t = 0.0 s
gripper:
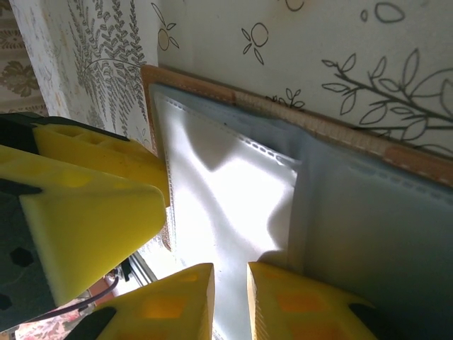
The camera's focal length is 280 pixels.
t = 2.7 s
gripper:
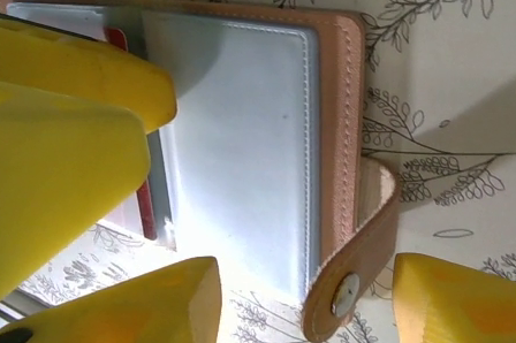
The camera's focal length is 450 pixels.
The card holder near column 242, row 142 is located 0.06 meters from the end effector's fingertips.
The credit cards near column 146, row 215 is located 0.10 meters from the end effector's fingertips.
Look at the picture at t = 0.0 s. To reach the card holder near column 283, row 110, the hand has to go right.
